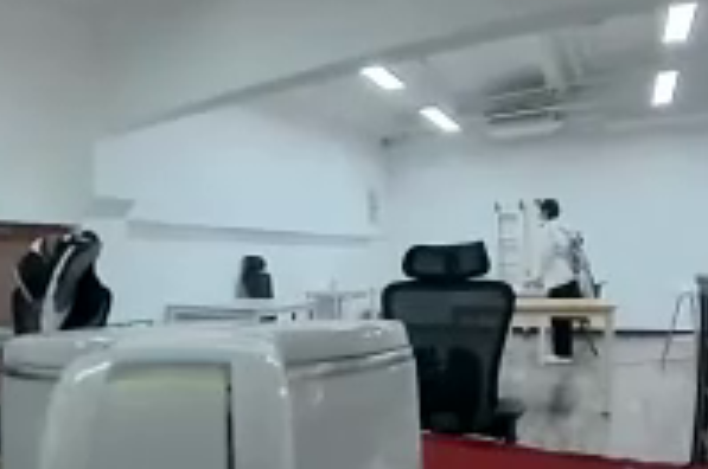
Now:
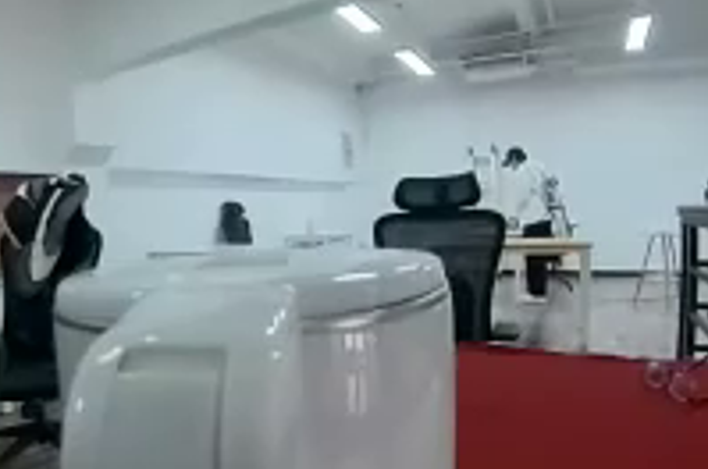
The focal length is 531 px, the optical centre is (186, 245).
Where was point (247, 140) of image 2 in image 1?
[269, 194]
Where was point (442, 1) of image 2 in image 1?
[467, 60]
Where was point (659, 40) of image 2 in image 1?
[686, 94]
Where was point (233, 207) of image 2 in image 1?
[254, 261]
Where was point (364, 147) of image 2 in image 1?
[390, 201]
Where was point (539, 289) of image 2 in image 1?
[564, 350]
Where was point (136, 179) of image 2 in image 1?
[156, 232]
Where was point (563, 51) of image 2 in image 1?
[590, 106]
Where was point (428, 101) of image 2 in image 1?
[454, 156]
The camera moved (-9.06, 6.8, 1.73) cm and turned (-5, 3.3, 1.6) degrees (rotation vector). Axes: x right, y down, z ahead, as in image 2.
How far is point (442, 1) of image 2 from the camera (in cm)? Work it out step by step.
Match in image 1: (467, 60)
Lens distortion: too large to triangulate
Depth ≈ 477.9 cm
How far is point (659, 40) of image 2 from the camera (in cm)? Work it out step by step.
Match in image 1: (686, 94)
Lens distortion: too large to triangulate
Depth ≈ 414.0 cm
